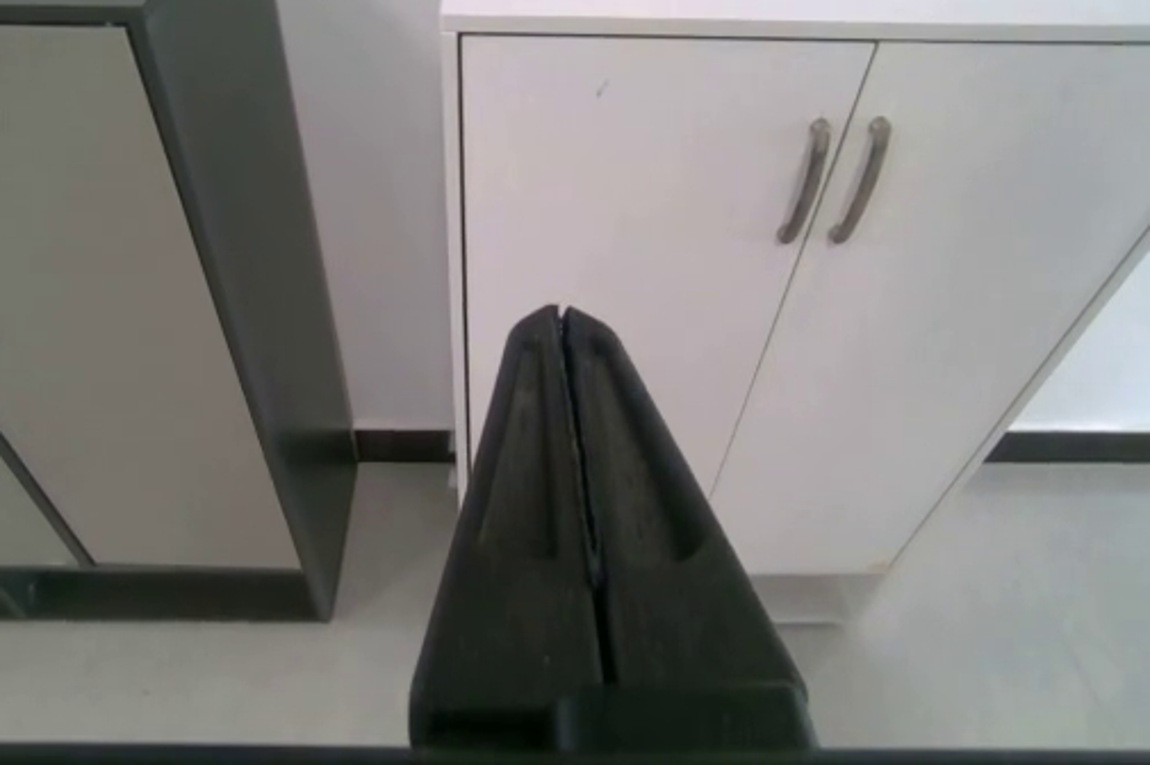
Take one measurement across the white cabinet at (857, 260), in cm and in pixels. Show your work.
Actual size ≈ 47.9 cm
Opposite edges: (454, 260), (1135, 260)
Apparent size = 1135 - 454 = 681 px
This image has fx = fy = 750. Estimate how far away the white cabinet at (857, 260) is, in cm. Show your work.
Distance from the camera = focal length · actual size / apparent size = 750 · 47.9 / 681 = 52.8 cm
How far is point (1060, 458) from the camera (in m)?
1.136
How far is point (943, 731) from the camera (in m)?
0.861
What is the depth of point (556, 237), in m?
0.504
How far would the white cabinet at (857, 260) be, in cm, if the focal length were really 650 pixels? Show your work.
Distance from the camera = focal length · actual size / apparent size = 650 · 47.9 / 681 = 45.7 cm
